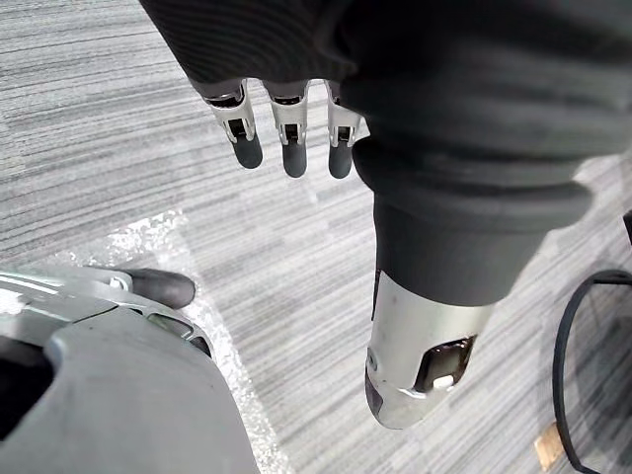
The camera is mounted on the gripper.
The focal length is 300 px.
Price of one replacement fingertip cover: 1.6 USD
Q1. What's the distance from my viewpoint to the spot at (211, 264)?
A1. 54.5 centimetres.

Q2. What's the depth of the spot at (36, 43) in this frame?
A2. 45.3 centimetres.

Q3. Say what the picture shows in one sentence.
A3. A close-up view of black, grey and silver robotic fingers above a streaky grey floor, with a curved black object partly visible at the right edge.

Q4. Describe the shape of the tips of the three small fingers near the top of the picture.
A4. Rounded

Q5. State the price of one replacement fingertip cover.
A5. 1.6 USD

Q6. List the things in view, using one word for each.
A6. Fingers, floor

Q7. Say the depth of the grey carpet at pixel (119, 148).
A7. 49.3 centimetres.

